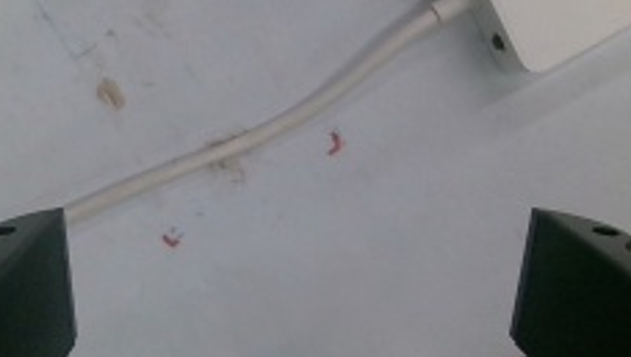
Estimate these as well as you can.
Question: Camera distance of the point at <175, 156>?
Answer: 29.4 cm

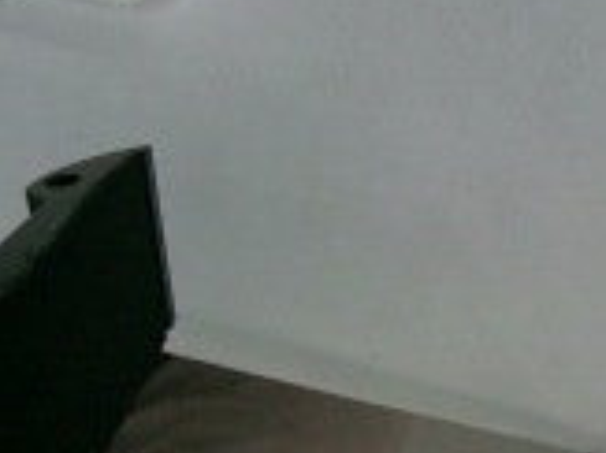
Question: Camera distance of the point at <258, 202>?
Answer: 30.1 cm

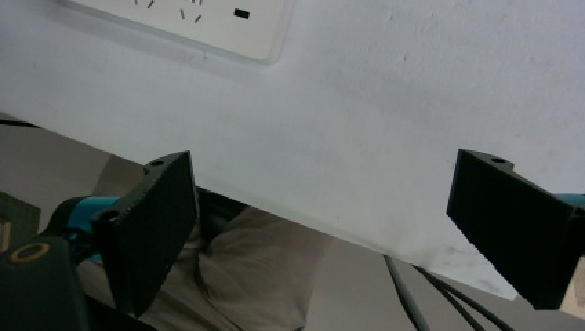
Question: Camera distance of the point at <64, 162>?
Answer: 107.3 cm

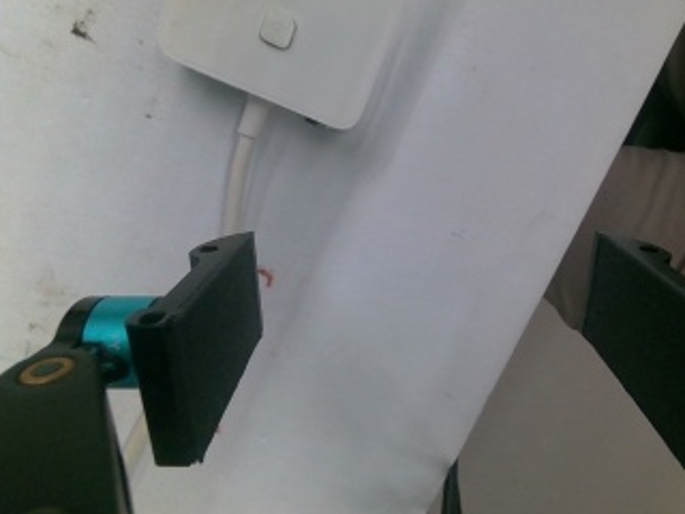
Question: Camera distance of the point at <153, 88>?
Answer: 21.6 cm

